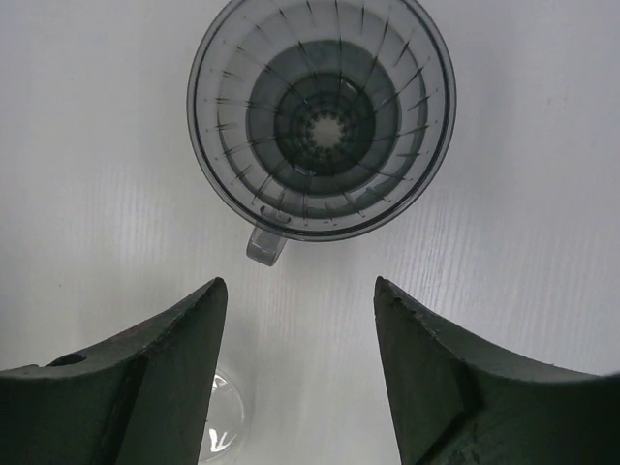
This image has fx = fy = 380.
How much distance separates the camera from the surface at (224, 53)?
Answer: 0.153m
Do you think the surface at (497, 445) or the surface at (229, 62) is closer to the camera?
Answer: The surface at (497, 445)
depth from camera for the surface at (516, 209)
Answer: 0.223m
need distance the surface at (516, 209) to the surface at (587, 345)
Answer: 0.097m
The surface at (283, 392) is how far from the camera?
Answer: 0.253m
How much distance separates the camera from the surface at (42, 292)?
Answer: 0.257m
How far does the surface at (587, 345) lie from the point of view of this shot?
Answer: 0.231m
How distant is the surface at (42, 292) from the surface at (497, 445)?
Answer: 0.291m
